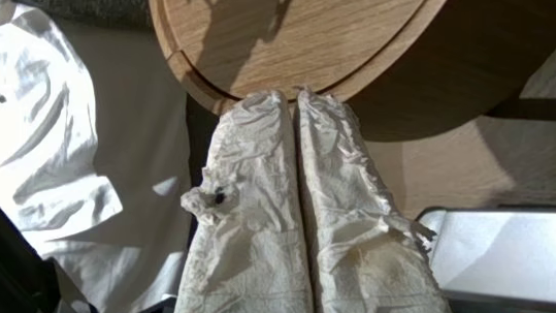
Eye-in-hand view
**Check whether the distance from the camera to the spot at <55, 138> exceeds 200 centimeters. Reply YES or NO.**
NO.

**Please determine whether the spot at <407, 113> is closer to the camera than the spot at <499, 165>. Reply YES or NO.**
YES.

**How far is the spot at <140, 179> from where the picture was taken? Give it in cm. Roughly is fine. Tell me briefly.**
It's 97 centimeters away.

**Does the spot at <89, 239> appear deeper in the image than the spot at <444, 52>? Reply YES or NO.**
YES.

